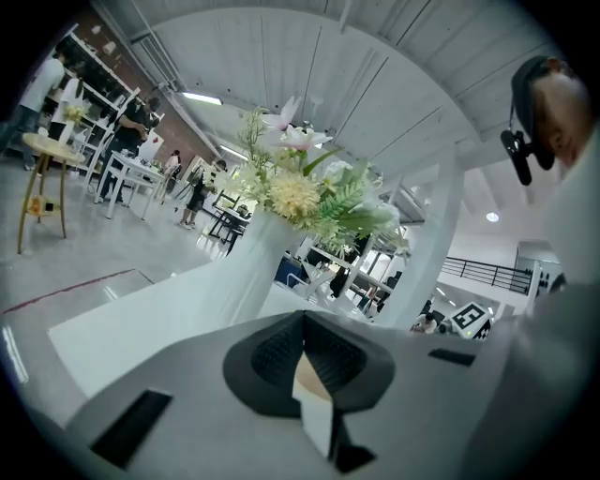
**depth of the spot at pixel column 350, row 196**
Looks like 0.159 m.

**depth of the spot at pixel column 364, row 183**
Looks like 0.160 m.

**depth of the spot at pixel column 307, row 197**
Looks like 0.145 m.

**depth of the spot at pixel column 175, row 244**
Looks like 1.887 m.

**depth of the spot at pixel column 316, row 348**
Looks like 0.086 m.

